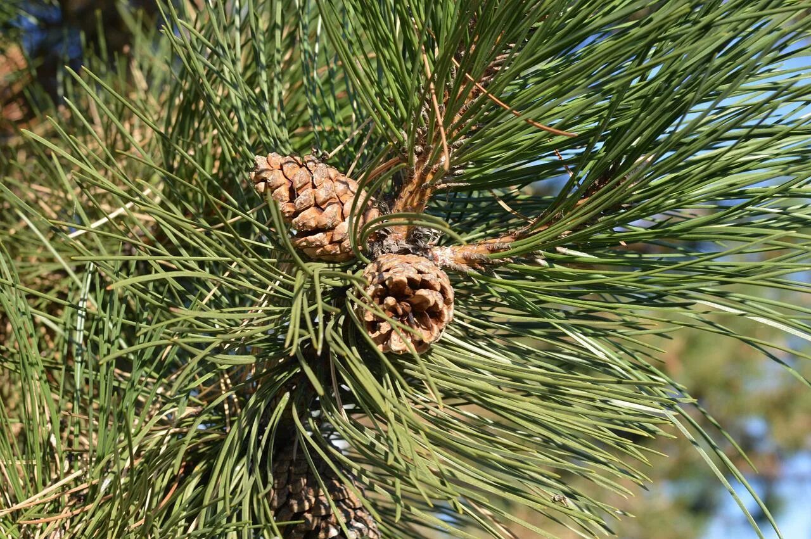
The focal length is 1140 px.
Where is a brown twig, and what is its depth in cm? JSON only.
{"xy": [507, 241], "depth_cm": 52.5}
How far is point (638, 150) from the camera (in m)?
0.489
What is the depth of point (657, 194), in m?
0.503
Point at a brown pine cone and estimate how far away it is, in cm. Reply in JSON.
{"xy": [312, 203], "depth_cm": 51.3}
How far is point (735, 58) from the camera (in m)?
0.470
